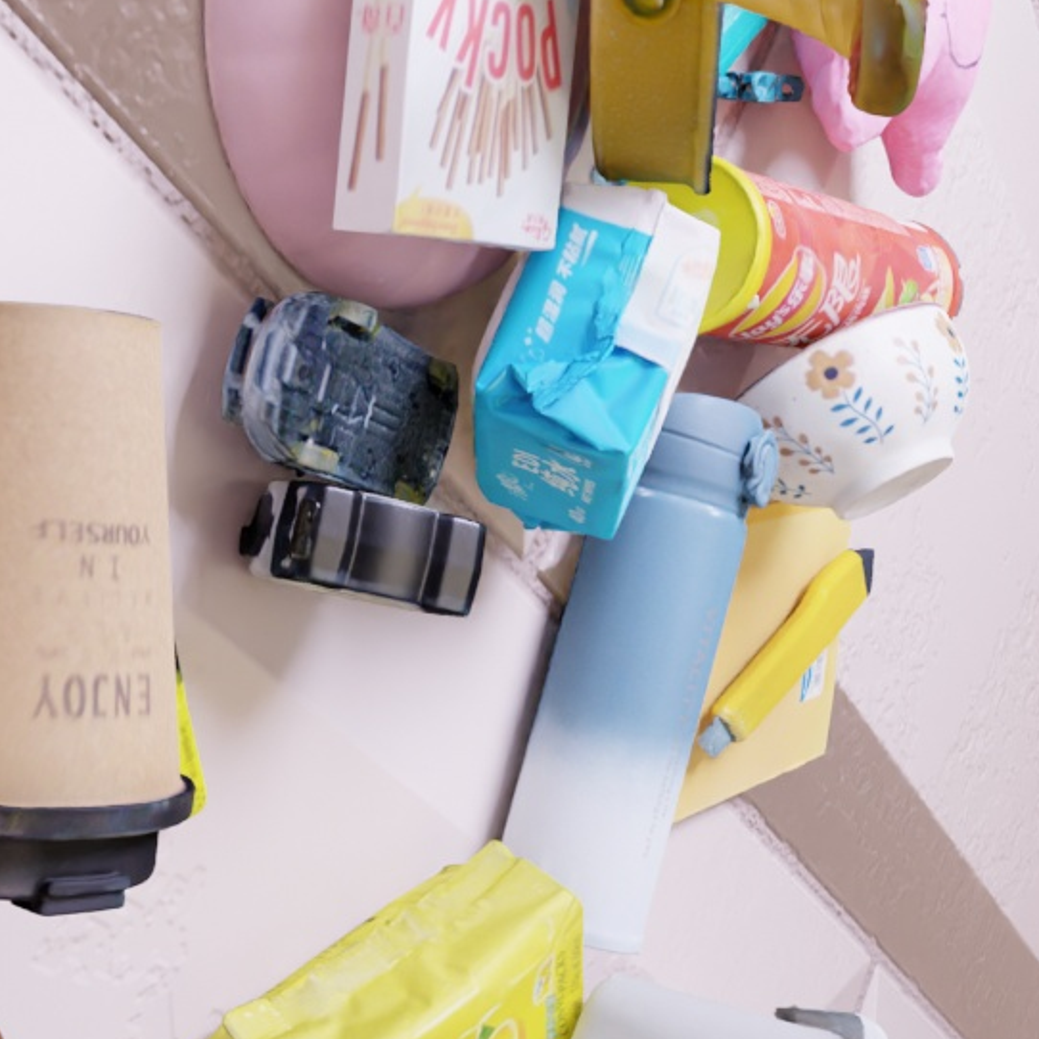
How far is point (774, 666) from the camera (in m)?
0.835
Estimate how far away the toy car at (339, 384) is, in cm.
56.9
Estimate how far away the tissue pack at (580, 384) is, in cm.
61.3
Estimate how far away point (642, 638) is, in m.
0.666
